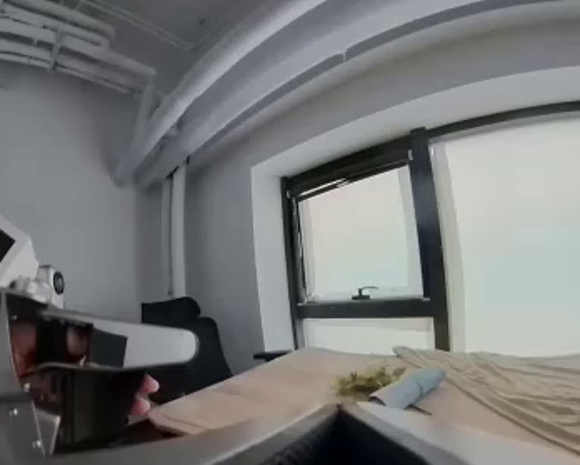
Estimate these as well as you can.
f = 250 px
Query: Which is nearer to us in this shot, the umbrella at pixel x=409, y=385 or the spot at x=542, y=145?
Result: the umbrella at pixel x=409, y=385
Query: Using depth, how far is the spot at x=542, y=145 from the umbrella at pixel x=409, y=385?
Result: 49.1 in
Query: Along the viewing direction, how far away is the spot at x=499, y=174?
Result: 37.7 in
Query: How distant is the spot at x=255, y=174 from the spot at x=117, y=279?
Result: 54.0 in
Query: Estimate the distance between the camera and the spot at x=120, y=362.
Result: 4.8 in
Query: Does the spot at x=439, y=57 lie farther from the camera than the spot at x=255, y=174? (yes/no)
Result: no
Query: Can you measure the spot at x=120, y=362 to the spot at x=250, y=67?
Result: 51.9 in
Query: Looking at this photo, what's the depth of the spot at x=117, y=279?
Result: 72.4 in
